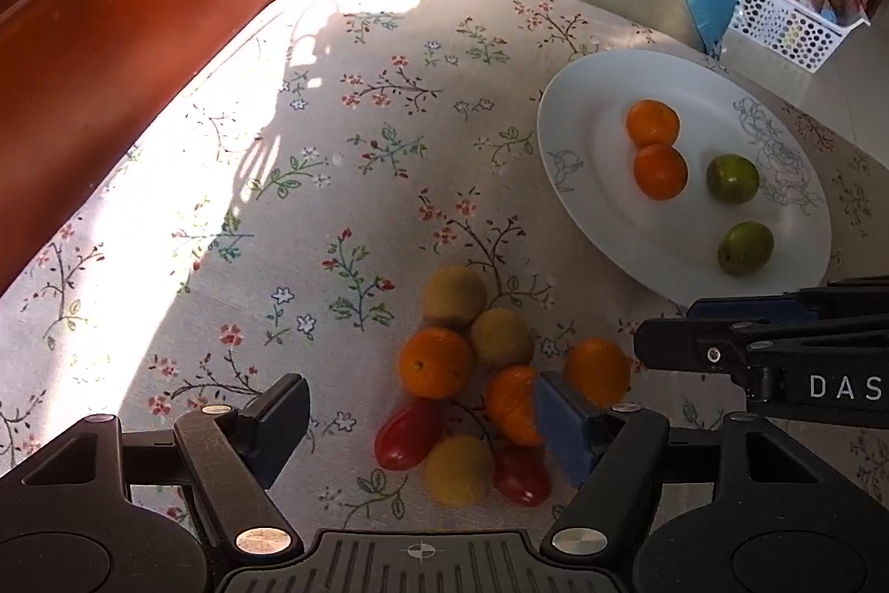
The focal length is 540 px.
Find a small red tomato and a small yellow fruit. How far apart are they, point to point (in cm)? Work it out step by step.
Small red tomato: at (408, 437), depth ≈ 19.2 cm
Small yellow fruit: at (456, 291), depth ≈ 22.3 cm
Difference across the image ≈ 5.6 cm
Depth difference = 22.3 − 19.2 = 3.1 cm
Straight-line distance = √(difference across the image² + depth difference²) = √(5.6² + 3.1²) = 6.4 cm
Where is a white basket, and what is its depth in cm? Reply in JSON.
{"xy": [785, 26], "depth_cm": 96.5}
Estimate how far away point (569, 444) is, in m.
0.116
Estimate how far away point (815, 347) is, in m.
0.106
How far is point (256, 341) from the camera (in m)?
0.225
